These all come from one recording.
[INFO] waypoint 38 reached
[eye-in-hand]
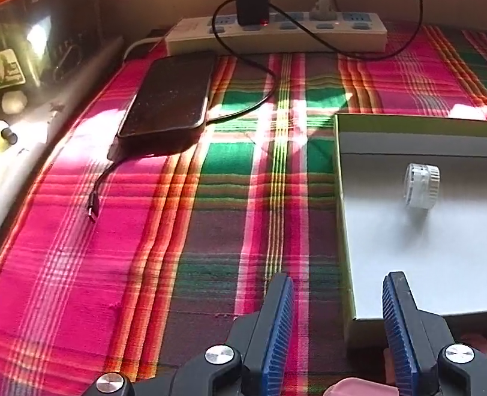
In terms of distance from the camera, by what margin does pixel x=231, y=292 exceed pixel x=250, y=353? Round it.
About 11cm.

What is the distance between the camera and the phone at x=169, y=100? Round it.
About 32cm.

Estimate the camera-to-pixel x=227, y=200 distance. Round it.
About 24cm.

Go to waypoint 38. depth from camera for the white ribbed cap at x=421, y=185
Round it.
About 20cm.

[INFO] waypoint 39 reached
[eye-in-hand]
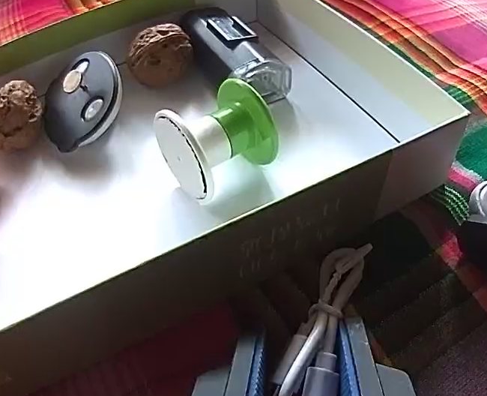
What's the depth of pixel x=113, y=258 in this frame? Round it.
About 15cm.

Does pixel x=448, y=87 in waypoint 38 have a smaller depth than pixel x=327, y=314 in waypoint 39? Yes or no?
No.

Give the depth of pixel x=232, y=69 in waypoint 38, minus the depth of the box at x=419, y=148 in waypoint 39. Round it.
24cm.

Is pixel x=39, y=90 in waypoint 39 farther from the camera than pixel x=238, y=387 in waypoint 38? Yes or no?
Yes.

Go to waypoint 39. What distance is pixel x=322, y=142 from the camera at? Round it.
About 18cm.

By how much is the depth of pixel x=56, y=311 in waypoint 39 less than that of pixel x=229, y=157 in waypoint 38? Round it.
17cm.

